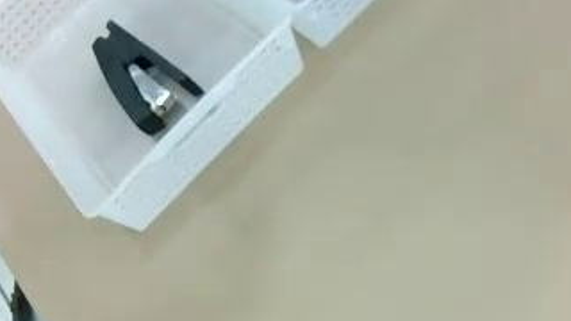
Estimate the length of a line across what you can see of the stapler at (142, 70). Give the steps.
True size ≈ 5.5 cm
Opposite edges: (116, 97), (160, 53)
Apparent size = sqrt((160 - 116)^2 + (97 - 53)^2) = 62 px
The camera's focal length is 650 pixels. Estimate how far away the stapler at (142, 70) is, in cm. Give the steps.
Distance from the camera = focal length * true size / apparent size = 650 * 5.5 / 62 = 57.7 cm
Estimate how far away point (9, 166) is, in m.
0.590
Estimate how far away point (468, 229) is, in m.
0.445
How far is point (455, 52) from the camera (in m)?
0.496
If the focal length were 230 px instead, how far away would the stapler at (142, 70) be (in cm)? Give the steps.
Distance from the camera = focal length * true size / apparent size = 230 * 5.5 / 62 = 20.4 cm
